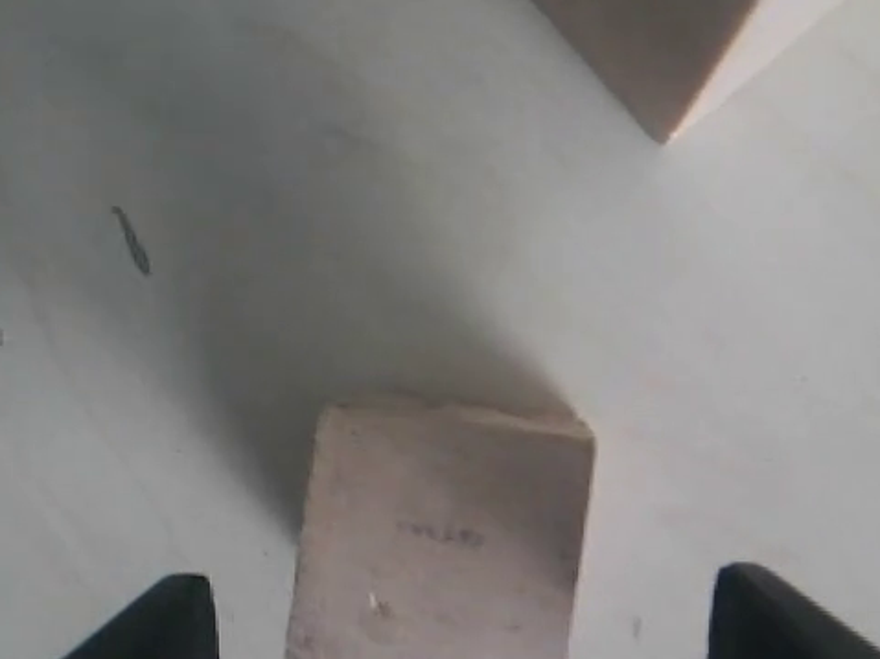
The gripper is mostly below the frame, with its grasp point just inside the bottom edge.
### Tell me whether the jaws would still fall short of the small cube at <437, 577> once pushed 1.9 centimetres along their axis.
No.

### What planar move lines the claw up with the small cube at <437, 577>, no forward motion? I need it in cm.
Left 0.3 centimetres, up 0.4 centimetres.

